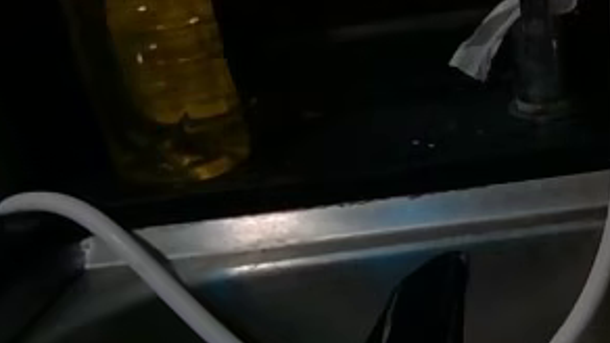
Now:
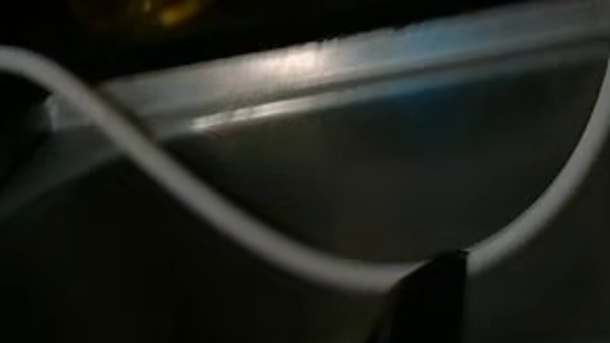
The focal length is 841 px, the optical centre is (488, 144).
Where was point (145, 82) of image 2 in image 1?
[177, 231]
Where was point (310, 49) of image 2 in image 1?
[332, 209]
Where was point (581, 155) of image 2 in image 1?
[577, 317]
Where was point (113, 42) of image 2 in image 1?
[150, 193]
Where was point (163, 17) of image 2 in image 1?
[198, 172]
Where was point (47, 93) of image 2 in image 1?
[86, 234]
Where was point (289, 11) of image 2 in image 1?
[316, 173]
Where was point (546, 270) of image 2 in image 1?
out of view
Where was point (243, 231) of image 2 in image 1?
out of view
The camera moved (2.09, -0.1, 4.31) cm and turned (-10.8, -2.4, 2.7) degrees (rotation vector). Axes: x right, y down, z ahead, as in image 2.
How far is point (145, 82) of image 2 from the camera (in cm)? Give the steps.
Same point in image 1: (177, 231)
Lens distortion: small
With the camera's turn undone = (177, 231) rotated by (10.8, 2.4, -2.7) degrees = (218, 85)
Parallax in x = 218 - 145 = 73 px
Pixels from centre = 218 - 488 = -270 px
Depth = (focal length × move right - pixels from centre × move ahead) / parallax = (841 × 2.09 - (-270) × 4.31) / 73 = (1757.69 - (-1163.7)) / 73 = 2921.39 / 73 = 40.0 cm
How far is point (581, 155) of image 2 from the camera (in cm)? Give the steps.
Same point in image 1: (577, 317)
Lens distortion: small
With the camera's turn undone = (577, 317) rotated by (10.8, 2.4, -2.7) degrees = (615, 152)
Parallax in x = 615 - 581 = 34 px
Pixels from centre = 615 - 488 = 127 px
Depth = (focal length × move right - pixels from centre × move ahead) / parallax = (841 × 2.09 - 127 × 4.31) / 34 = (1757.69 - 547.37) / 34 = 1210.32 / 34 = 35.6 cm
